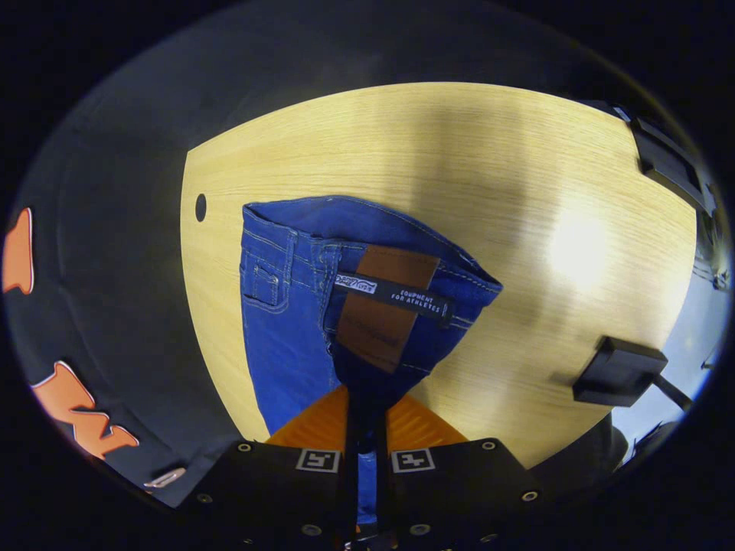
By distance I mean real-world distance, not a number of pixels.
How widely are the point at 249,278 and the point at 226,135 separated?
265 millimetres

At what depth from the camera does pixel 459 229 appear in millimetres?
155

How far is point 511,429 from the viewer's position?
0.154 m

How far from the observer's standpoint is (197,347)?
0.489 m

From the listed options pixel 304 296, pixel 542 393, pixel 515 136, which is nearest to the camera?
pixel 515 136

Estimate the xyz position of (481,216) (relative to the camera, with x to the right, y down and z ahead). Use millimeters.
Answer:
(75, -45, 145)

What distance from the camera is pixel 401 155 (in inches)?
6.39

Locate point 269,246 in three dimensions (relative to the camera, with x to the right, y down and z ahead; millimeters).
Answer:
(-105, -36, 246)

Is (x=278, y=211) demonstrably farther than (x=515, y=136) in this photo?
Yes

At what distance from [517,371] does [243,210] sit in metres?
0.338

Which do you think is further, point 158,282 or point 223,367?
point 223,367

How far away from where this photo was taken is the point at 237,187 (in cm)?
27.2

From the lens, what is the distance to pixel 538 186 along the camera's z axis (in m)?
0.119

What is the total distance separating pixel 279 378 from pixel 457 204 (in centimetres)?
32.0

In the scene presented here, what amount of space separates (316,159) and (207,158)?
27.1cm

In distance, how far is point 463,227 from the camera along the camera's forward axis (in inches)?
6.05

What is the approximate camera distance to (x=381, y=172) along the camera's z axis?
0.570 ft

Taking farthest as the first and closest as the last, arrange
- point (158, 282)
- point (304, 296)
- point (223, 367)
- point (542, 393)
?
1. point (223, 367)
2. point (158, 282)
3. point (304, 296)
4. point (542, 393)

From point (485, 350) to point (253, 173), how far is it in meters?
0.322

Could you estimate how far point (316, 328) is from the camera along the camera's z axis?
0.228 meters

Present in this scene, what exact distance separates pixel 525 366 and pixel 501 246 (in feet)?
0.342

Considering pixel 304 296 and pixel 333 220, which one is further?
pixel 304 296

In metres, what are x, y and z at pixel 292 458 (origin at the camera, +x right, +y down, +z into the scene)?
(-0.024, 0.068, 0.055)
